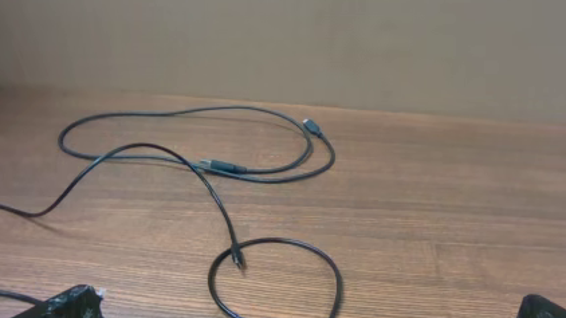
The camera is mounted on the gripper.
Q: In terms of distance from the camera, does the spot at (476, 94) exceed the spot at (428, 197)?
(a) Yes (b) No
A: (a)
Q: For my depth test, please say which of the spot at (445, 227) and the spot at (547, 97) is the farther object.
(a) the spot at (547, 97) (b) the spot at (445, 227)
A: (a)
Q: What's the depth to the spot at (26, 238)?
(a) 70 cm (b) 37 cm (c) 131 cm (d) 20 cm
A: (b)
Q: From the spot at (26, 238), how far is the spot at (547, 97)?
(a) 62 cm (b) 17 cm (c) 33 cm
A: (a)
